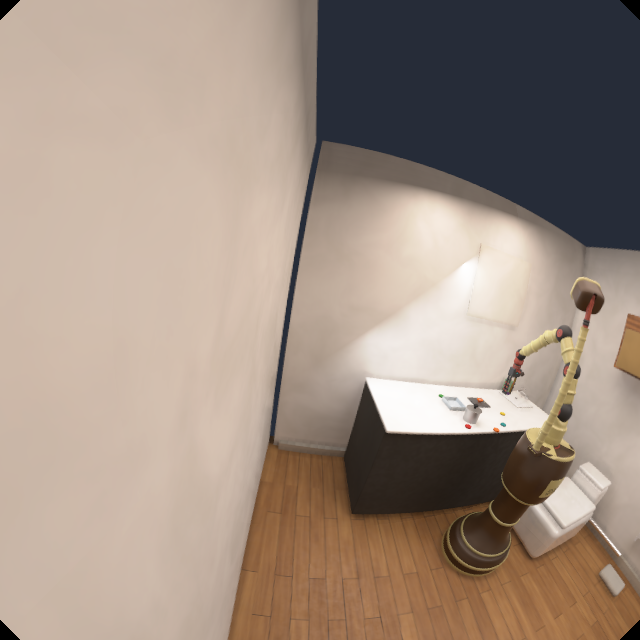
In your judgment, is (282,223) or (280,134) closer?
(280,134)

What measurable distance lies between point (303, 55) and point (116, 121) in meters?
0.816

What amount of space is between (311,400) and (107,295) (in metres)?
2.090

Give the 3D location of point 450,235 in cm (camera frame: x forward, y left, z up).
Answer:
(183.6, -102.8, 66.5)

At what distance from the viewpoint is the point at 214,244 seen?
0.372 metres

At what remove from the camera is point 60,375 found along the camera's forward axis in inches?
4.42

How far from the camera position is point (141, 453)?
21.9 centimetres

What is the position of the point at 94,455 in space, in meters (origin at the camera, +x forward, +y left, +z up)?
(0.141, 0.187, -0.112)

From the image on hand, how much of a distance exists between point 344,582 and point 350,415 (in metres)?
1.379

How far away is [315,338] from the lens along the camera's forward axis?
2006 mm

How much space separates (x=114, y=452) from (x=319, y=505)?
75.99 inches

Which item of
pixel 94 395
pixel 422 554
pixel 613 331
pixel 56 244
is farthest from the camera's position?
pixel 613 331

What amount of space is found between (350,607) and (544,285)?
9.927 ft

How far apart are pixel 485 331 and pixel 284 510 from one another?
7.159 ft

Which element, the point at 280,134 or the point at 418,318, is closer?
the point at 280,134

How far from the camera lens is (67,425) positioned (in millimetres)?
115

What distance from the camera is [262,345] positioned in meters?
1.081

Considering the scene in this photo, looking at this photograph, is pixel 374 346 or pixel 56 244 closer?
pixel 56 244

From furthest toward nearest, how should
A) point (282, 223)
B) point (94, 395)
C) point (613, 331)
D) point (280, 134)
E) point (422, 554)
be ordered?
point (613, 331) > point (422, 554) > point (282, 223) > point (280, 134) > point (94, 395)

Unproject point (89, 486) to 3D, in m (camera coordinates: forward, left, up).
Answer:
(0.126, 0.190, -0.137)

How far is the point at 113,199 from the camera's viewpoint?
0.457 ft

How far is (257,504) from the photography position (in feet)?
5.029

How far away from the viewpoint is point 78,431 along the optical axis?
0.126m
